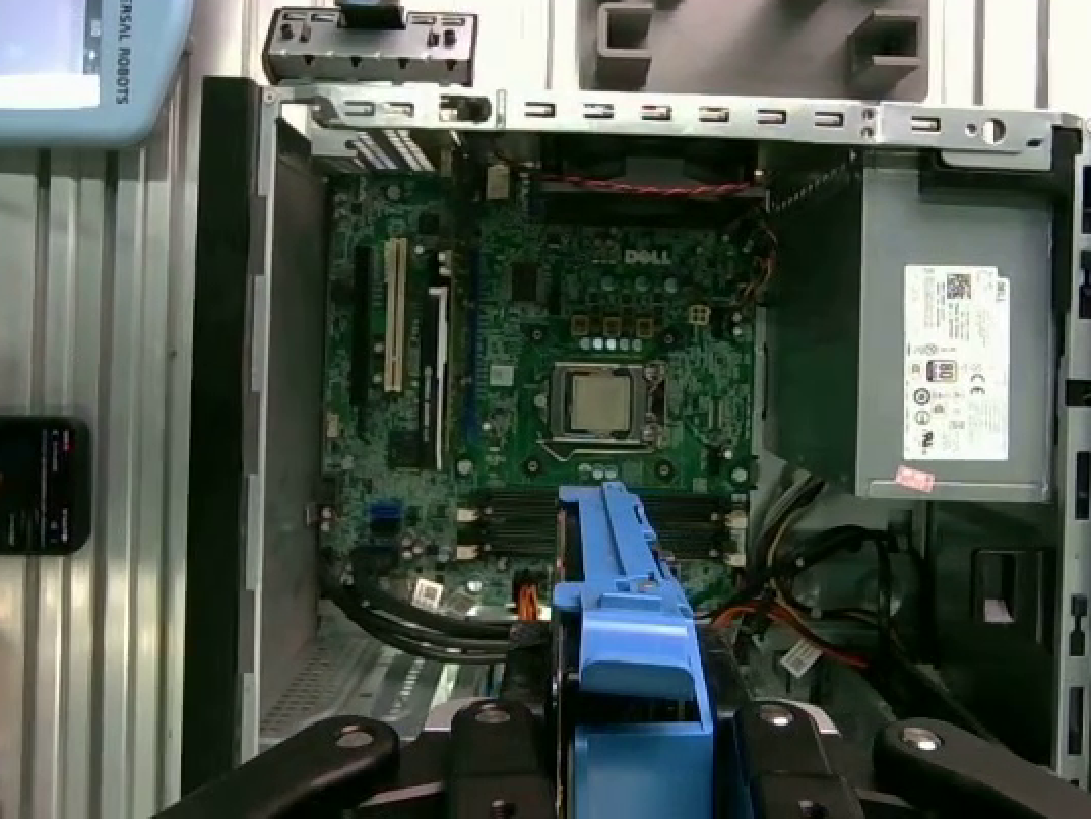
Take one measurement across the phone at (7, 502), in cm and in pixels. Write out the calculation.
Physical size ≈ 8.0 cm
Edges: (7, 415), (7, 553)
Apparent size = 553 - 415 = 138 px
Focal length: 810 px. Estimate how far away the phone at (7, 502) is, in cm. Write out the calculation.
Distance = focal length * physical size / apparent size = 810 * 8.0 / 138 = 47.0 cm
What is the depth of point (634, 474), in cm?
45.9
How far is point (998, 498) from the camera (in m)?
0.319
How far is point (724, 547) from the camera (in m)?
0.447
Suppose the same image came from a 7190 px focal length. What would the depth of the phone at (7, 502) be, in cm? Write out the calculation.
Distance = focal length * physical size / apparent size = 7190 * 8.0 / 138 = 416.8 cm
